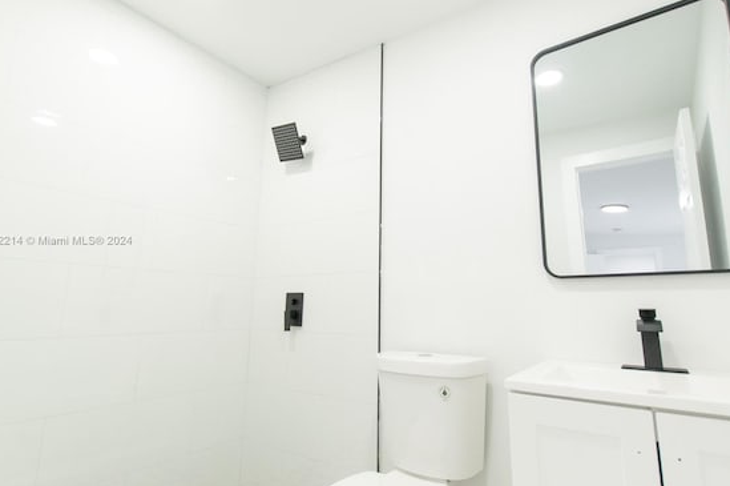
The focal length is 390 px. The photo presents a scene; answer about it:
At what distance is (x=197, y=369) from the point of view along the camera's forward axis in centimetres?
181

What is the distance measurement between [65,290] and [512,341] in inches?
61.9

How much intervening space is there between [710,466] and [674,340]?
47cm

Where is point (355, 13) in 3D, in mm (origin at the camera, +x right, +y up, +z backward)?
(-35, 991, -1699)

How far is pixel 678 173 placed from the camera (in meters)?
1.14

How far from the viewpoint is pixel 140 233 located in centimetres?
167

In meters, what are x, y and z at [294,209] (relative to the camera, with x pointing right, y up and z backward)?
(-0.35, 0.17, -2.04)

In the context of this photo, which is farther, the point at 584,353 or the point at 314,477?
the point at 314,477

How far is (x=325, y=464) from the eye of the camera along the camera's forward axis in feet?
5.55

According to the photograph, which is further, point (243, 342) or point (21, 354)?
point (243, 342)

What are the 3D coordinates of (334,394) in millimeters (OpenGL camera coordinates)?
(-127, -658, -1719)

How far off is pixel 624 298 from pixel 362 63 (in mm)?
1538

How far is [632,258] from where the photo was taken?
117 centimetres

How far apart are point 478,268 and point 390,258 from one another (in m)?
0.39

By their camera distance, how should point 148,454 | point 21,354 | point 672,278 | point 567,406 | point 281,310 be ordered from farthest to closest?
point 281,310 → point 148,454 → point 21,354 → point 672,278 → point 567,406

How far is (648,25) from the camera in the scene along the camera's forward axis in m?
1.23

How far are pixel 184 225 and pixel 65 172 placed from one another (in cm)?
47

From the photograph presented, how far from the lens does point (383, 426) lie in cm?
138

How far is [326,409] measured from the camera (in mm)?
1731

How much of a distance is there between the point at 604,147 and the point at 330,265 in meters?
1.20

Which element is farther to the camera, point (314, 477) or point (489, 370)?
point (314, 477)

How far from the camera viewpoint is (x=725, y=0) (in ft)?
3.59

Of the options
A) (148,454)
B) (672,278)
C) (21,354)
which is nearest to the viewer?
(672,278)
